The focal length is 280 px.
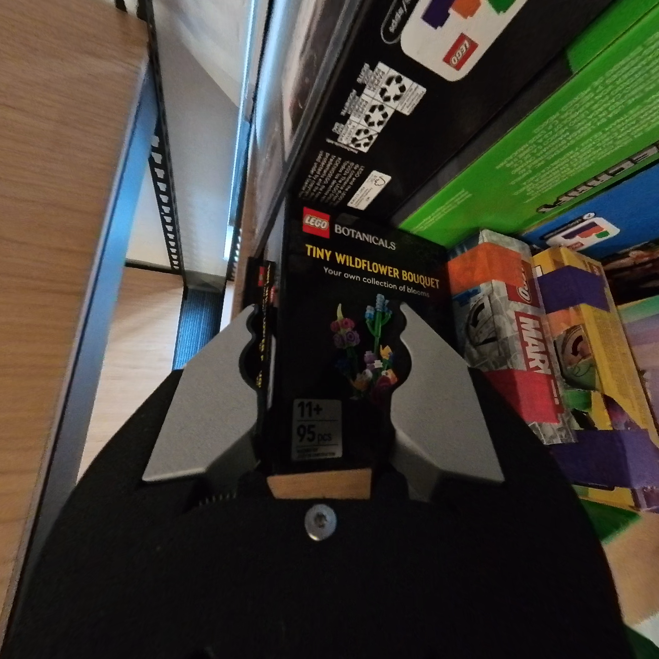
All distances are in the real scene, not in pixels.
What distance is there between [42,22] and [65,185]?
160 millimetres

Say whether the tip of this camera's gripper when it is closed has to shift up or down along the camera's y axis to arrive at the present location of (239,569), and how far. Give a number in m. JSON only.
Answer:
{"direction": "down", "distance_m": 0.053}

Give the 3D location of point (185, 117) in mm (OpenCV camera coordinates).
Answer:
(-188, -277, 363)

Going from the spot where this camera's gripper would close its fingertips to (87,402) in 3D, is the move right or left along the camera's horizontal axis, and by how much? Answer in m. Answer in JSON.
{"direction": "left", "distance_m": 0.182}

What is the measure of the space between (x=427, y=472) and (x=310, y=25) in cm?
18.1

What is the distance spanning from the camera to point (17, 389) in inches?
6.58

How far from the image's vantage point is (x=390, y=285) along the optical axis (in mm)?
157

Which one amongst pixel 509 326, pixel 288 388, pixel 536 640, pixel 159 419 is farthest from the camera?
pixel 509 326

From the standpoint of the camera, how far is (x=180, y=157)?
1.376 ft

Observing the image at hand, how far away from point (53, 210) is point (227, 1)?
25.6 centimetres

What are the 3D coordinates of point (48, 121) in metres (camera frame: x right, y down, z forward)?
(-0.217, -0.161, 0.213)

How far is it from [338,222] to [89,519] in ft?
0.484

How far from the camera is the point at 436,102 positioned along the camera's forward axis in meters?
0.110

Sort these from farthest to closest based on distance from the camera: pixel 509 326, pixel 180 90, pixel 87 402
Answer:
pixel 180 90 → pixel 87 402 → pixel 509 326

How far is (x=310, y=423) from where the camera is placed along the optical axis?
0.378 feet

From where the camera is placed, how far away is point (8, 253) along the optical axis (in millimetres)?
182

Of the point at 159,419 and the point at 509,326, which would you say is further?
the point at 509,326

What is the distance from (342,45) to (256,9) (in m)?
0.284

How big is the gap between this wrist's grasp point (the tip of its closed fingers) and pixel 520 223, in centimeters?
12.8

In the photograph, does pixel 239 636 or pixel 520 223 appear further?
pixel 520 223

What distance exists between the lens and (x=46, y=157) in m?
0.206

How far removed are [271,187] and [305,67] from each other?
0.065 metres

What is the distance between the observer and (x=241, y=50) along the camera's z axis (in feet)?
0.980

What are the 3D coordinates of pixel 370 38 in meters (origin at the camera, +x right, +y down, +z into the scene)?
(0.013, -0.095, 0.090)

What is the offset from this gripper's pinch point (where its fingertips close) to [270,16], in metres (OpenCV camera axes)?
(-0.053, -0.271, 0.100)

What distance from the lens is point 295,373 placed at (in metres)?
0.119

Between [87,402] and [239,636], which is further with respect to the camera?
[87,402]
